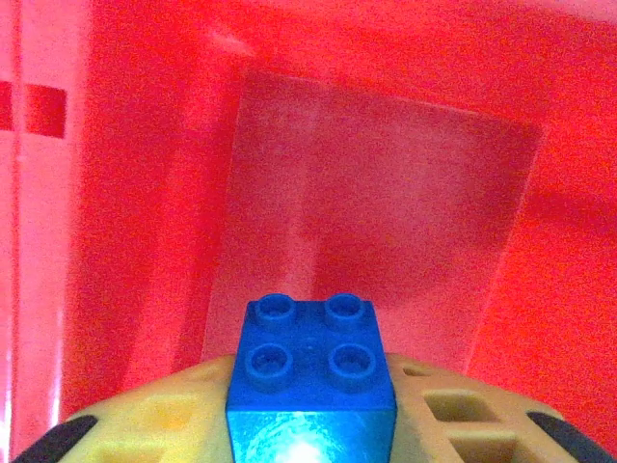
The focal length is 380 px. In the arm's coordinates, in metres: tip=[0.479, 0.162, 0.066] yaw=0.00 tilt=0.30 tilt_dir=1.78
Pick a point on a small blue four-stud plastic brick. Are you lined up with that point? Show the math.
Small blue four-stud plastic brick: at (310, 370)
Going straight down, the gripper lands at: (310, 375)
Offset right in the picture: about 0.001 m
Offset up in the picture: about 0.012 m
Picture right, in the arm's axes = (cos(yaw), sin(yaw)) = (cos(0.00), sin(0.00)) = (1.000, 0.000)
Picture up, in the arm's axes = (-sin(yaw), cos(yaw)) = (0.000, 1.000)
Move = offset right * picture right + offset up * picture up = 0.001 * (1.000, 0.000) + 0.012 * (0.000, 1.000) = (0.001, 0.012) m
New position = tip + move = (0.479, 0.162) + (0.001, 0.012) = (0.480, 0.174) m
Distance to move = sqrt(0.001^2 + 0.012^2) = 0.012 m
Lined up (within 0.02 m)? 0.012 < 0.02, so yes
